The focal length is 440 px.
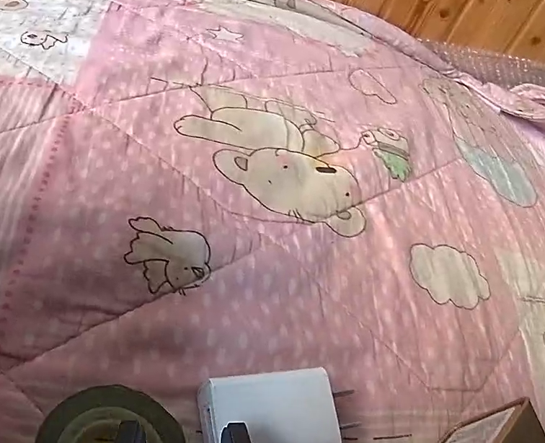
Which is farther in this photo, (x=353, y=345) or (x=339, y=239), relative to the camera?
(x=339, y=239)

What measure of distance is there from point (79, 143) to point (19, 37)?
0.128 meters

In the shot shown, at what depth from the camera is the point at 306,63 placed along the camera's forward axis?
0.352 m

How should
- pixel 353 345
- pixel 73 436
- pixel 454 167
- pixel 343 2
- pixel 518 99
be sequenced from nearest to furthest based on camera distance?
pixel 73 436 < pixel 353 345 < pixel 454 167 < pixel 343 2 < pixel 518 99

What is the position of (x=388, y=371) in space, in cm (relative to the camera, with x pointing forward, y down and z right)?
(18.2, 6.2, 5.2)

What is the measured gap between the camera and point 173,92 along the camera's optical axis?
25.5 centimetres

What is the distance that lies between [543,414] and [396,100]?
0.889 feet

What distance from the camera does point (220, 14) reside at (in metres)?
0.365

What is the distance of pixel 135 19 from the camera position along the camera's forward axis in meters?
0.312

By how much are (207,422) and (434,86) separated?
439 mm

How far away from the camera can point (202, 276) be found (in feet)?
0.577

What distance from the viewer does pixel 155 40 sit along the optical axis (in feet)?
0.965

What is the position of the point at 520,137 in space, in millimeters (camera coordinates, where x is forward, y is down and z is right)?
(492, -120, 314)

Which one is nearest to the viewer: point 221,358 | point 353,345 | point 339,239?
point 221,358

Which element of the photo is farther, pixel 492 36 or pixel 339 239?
pixel 492 36

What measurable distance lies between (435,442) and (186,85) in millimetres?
238

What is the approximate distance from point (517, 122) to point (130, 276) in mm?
541

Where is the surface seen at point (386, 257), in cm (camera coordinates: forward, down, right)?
(22.9, 1.7, 6.0)

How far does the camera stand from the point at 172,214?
19.1cm

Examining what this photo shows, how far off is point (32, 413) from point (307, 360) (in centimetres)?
10.5

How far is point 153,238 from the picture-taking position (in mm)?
178

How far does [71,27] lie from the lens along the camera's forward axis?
0.909ft

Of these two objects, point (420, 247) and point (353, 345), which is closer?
point (353, 345)
